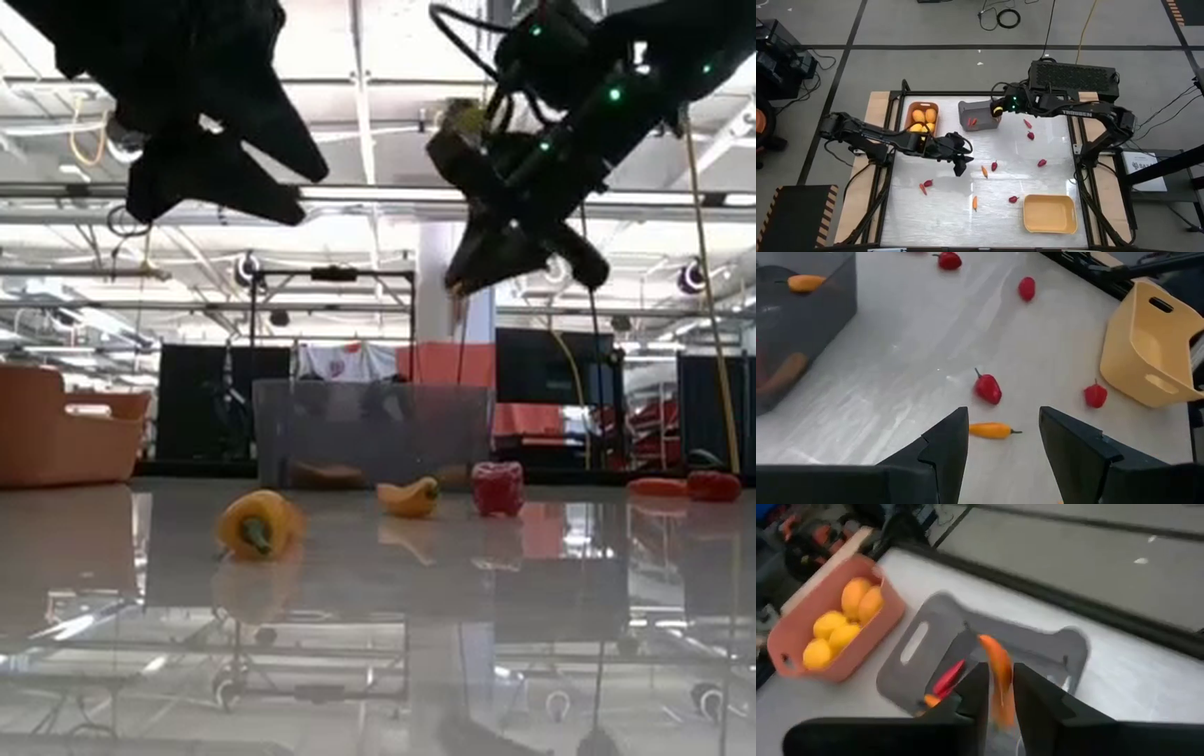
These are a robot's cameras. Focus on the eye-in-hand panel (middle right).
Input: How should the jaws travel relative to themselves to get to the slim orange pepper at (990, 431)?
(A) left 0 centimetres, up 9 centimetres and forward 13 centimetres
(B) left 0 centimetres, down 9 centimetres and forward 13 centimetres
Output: B
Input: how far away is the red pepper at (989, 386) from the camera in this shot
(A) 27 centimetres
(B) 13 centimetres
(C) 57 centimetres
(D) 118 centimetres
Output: A
